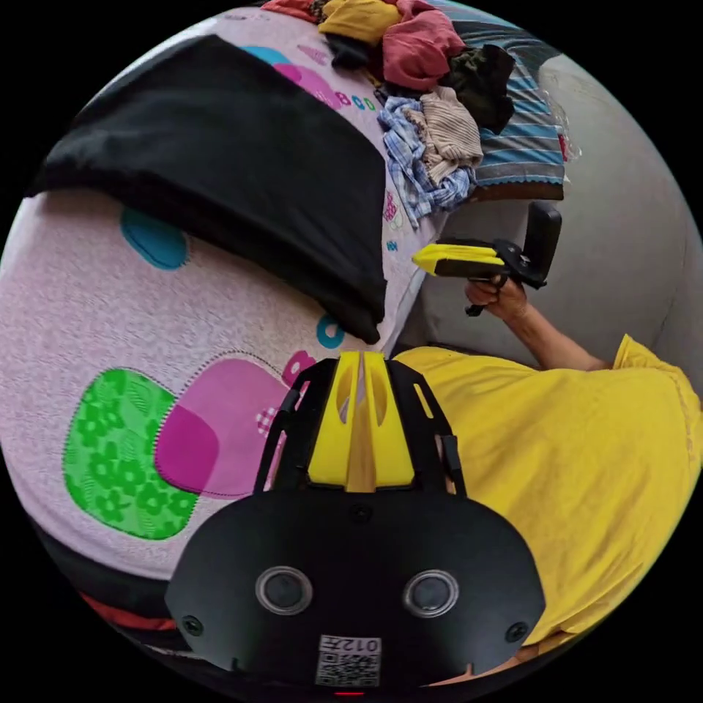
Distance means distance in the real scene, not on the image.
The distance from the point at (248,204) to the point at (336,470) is twenty-one centimetres.
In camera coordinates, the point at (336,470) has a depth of six centimetres.
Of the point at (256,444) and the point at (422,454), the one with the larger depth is the point at (256,444).
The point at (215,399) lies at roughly sixteen centimetres from the camera.
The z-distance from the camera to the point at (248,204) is fourteen centimetres.
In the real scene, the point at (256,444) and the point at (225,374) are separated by eight centimetres, point to point.
